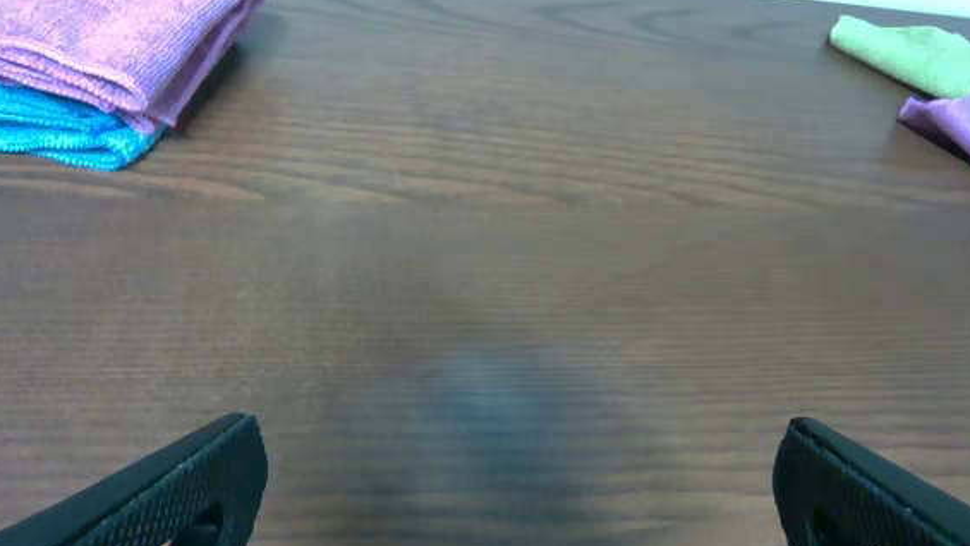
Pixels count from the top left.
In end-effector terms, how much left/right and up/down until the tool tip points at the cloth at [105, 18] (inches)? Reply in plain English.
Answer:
The gripper is lined up with the cloth at [105, 18] once it moves 8.3 inches left and 2.1 inches up.
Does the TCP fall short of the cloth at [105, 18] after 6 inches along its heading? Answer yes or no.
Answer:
Yes
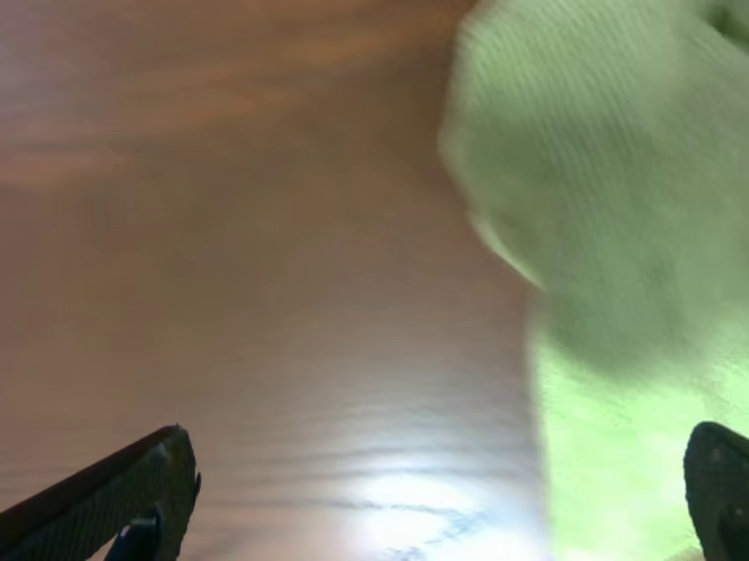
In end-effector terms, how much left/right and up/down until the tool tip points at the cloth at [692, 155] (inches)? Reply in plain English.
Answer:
The gripper is lined up with the cloth at [692, 155] once it moves 3.5 inches right and 1.5 inches up.
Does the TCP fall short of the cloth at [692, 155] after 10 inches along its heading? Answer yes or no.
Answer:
No
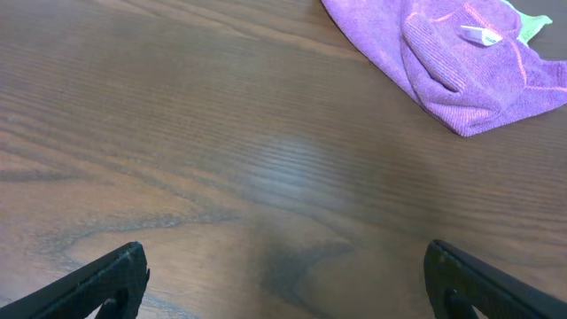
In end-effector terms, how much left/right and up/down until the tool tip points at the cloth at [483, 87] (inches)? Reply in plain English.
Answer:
The gripper is lined up with the cloth at [483, 87] once it moves 6.6 inches right and 1.0 inches up.
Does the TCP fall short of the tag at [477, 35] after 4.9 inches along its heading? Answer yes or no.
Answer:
Yes
